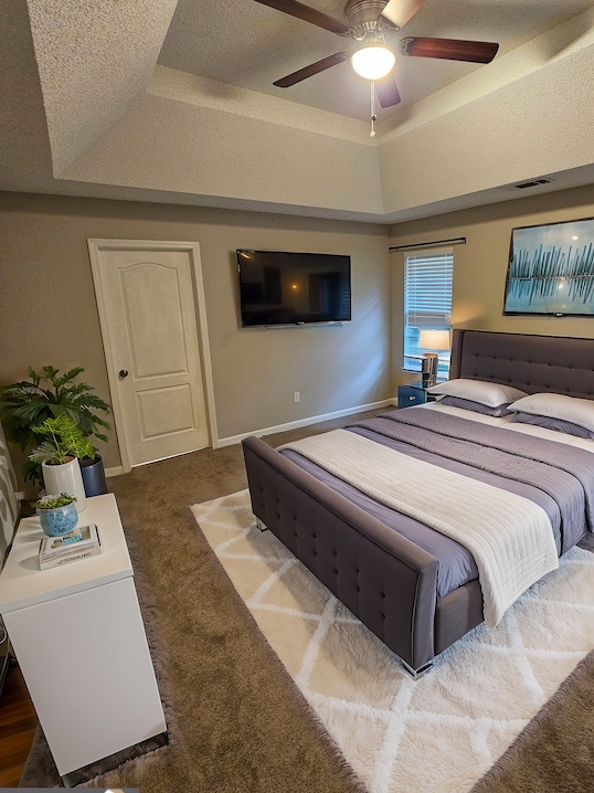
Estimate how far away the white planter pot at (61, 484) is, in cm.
151.9
